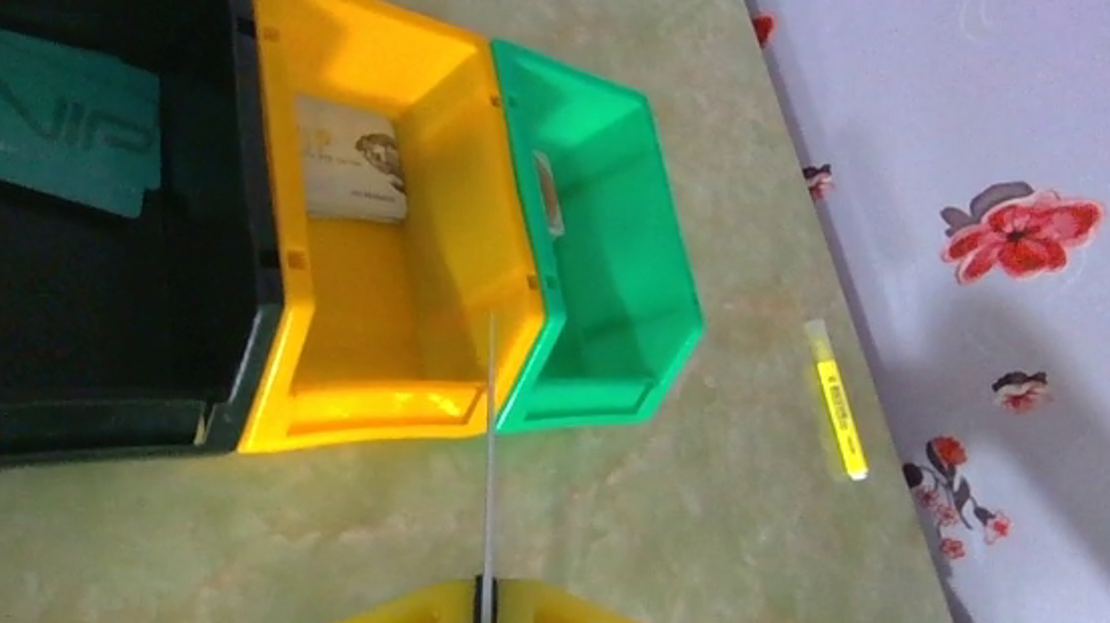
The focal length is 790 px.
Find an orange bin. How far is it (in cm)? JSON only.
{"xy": [381, 343], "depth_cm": 37.0}
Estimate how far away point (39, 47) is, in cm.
29.5
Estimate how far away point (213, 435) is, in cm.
27.2
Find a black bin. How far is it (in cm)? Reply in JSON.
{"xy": [17, 323], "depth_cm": 27.3}
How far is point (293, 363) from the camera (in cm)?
27.3
